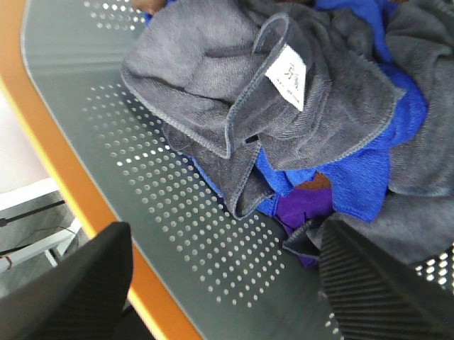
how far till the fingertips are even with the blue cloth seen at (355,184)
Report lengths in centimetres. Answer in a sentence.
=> The along-axis distance from the fingertips to the blue cloth seen at (355,184) works out to 14.4 centimeters.
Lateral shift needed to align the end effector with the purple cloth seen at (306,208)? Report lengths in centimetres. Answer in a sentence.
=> Taken left-right from the claw, the purple cloth seen at (306,208) is located 8.2 centimeters right.
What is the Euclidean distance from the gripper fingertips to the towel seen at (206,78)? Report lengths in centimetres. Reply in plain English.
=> Distance from the fingertips to the towel seen at (206,78): 17.2 centimeters.
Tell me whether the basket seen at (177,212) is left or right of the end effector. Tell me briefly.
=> The basket seen at (177,212) lies to the gripper's left.
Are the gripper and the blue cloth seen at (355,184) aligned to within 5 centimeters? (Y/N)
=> N
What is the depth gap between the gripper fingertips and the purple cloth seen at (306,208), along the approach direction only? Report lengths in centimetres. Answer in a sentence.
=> In the gripper's forward direction, the gap from the tips to the purple cloth seen at (306,208) measures 20.1 centimeters.
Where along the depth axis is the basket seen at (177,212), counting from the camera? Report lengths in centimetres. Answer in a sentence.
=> The basket seen at (177,212) is at a depth of 31.6 centimeters.
